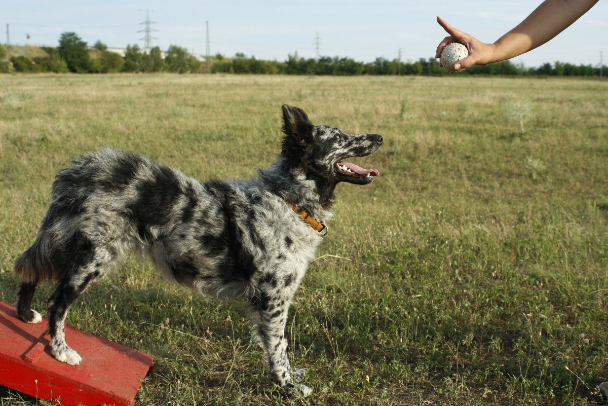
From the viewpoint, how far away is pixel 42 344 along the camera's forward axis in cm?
359

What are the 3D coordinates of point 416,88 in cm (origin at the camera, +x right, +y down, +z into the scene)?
(716, -725, 3200)

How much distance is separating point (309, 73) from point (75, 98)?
58756mm

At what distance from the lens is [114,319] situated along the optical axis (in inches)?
188

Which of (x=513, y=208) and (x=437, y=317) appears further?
(x=513, y=208)

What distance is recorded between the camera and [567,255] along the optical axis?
5.92m

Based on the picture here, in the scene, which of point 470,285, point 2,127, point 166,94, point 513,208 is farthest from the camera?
point 166,94

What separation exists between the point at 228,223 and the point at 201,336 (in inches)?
52.5

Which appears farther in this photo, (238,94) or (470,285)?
(238,94)

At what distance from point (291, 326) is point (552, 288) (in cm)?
276

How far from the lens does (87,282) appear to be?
3674 millimetres

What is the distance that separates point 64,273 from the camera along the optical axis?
3.66 metres

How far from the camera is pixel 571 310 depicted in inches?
190

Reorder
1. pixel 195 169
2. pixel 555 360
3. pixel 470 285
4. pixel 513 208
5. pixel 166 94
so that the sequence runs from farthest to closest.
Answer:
1. pixel 166 94
2. pixel 195 169
3. pixel 513 208
4. pixel 470 285
5. pixel 555 360

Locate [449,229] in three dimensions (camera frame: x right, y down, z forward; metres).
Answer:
(1.95, 0.36, 6.76)

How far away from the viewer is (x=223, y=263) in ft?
12.6

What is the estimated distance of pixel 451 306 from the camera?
4.91 m

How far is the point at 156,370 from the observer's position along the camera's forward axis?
160 inches

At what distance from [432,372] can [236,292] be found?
67.7 inches

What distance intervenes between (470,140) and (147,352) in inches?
413

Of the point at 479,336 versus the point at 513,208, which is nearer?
the point at 479,336

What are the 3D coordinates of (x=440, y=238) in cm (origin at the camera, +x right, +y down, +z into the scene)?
(173, 45, 639)

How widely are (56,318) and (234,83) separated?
33569 mm
